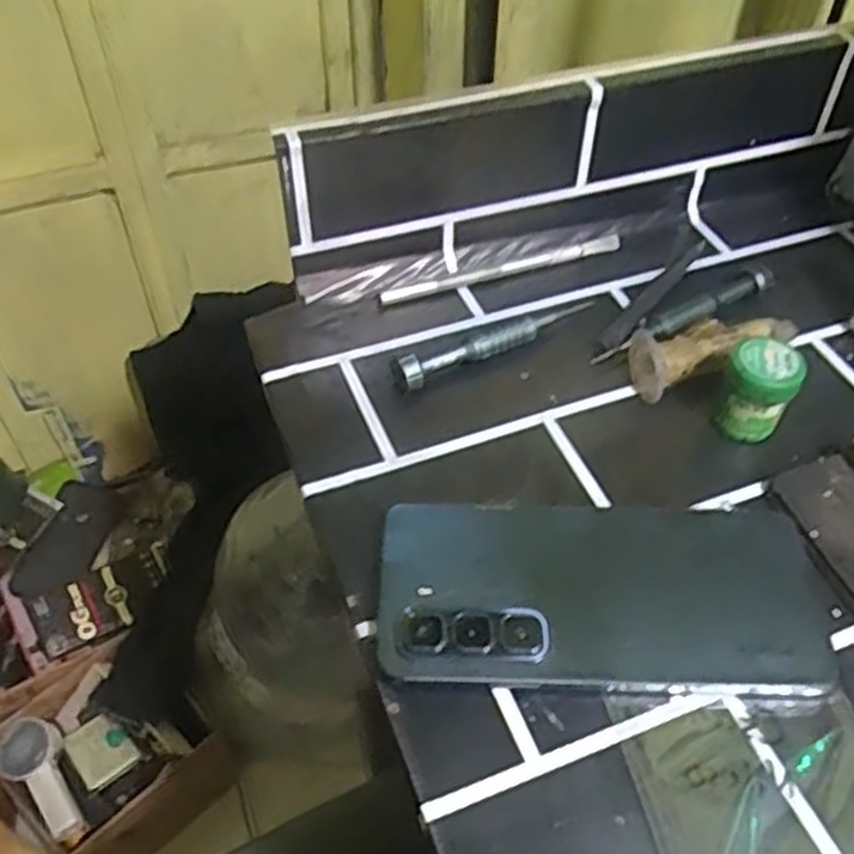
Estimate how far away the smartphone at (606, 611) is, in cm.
32.5
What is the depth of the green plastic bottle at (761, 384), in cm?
37.5
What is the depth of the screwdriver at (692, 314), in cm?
42.8
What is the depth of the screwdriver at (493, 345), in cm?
41.4
